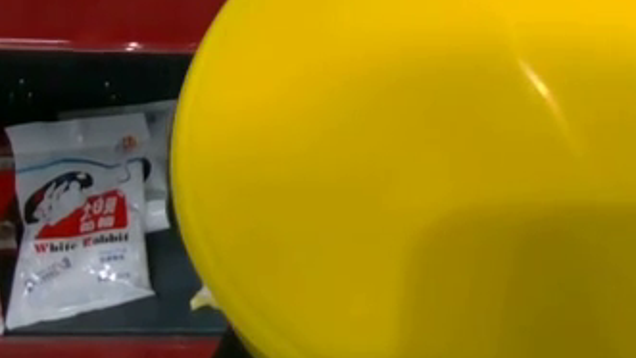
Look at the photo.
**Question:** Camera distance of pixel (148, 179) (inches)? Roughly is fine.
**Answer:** 28 in

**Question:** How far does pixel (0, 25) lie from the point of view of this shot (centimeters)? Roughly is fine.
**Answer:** 31 cm

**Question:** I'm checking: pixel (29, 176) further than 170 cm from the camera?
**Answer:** No

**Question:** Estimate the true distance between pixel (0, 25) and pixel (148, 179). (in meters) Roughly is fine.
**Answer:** 0.40 m

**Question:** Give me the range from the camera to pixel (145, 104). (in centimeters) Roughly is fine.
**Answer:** 77 cm

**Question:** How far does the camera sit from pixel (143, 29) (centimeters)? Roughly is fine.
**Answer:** 30 cm

